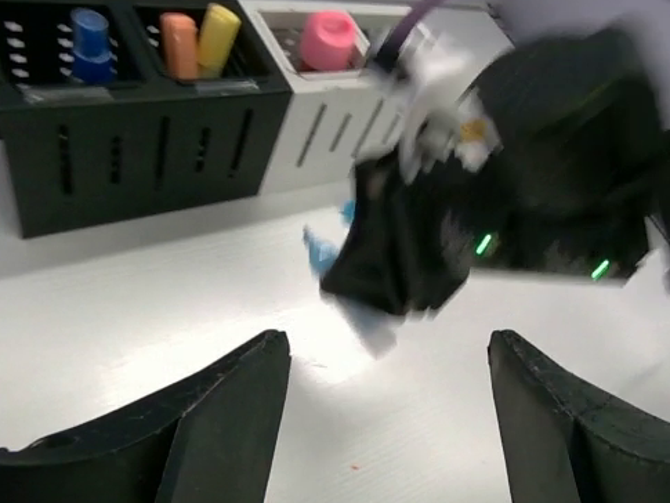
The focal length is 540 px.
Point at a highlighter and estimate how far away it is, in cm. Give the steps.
Pixel: (221, 24)
Endpoints: (200, 37), (231, 48)
Span in the image = √((231 - 200)² + (48 - 37)²) = 33 px
Physical span ≈ 2.4 cm
Depth = focal length × physical span / span in the image = 540 × 2.4 / 33 = 39.3 cm
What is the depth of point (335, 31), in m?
0.43
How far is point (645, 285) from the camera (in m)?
0.69
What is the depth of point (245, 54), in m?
0.42
